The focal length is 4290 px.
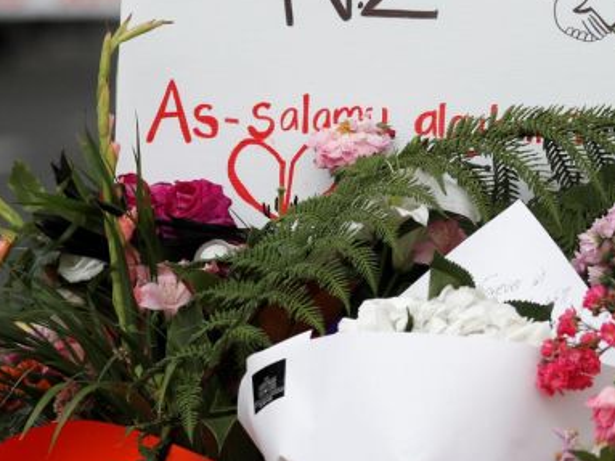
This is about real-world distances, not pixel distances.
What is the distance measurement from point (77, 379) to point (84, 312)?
0.09 m

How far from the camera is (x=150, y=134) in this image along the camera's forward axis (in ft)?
18.2

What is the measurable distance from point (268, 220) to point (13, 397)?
390mm

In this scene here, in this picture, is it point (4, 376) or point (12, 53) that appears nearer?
point (4, 376)

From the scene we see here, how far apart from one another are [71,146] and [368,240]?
22.1 m

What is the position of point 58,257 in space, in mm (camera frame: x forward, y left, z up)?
(5108, 295, -32)

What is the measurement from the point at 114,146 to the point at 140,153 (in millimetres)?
212

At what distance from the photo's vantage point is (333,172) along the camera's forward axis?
536 cm

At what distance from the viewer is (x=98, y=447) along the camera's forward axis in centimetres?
489

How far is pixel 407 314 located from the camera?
15.1ft

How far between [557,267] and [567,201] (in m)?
0.36

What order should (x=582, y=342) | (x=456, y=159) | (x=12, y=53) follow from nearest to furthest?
1. (x=582, y=342)
2. (x=456, y=159)
3. (x=12, y=53)

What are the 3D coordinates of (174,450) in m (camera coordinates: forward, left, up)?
(4.79, 0.15, -0.24)

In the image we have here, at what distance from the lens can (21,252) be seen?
5278 mm

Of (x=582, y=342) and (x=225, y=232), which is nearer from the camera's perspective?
(x=582, y=342)

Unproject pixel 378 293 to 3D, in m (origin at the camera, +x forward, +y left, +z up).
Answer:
(5.06, -0.08, -0.07)

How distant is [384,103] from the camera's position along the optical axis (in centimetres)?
551

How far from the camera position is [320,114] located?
5.53 m

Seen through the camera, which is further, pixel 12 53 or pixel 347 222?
pixel 12 53

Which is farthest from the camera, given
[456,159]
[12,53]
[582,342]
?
[12,53]

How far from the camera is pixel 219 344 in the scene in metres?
4.77

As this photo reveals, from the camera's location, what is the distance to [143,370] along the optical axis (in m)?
4.88

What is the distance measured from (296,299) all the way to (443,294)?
0.24 meters
